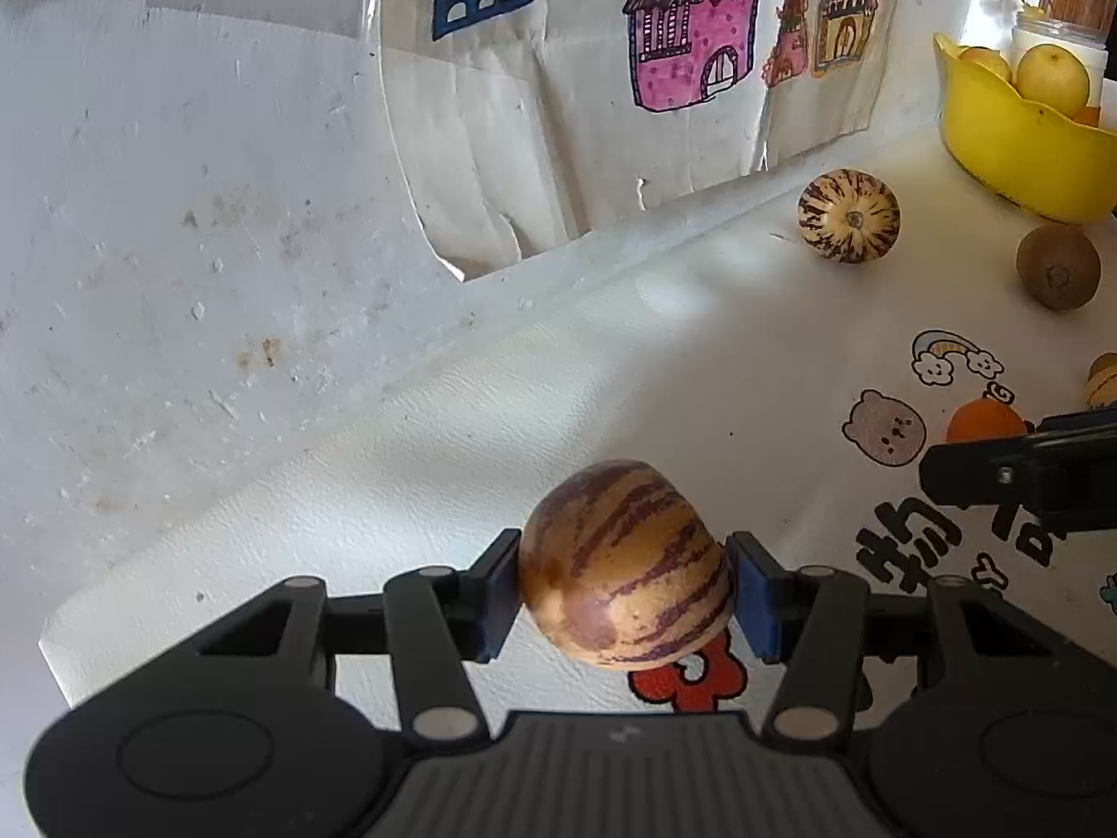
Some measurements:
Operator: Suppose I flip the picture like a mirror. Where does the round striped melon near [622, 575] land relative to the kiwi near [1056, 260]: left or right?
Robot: right
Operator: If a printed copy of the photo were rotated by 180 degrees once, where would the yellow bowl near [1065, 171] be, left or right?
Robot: left
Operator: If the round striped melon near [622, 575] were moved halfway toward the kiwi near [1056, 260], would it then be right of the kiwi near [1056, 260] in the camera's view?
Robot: no
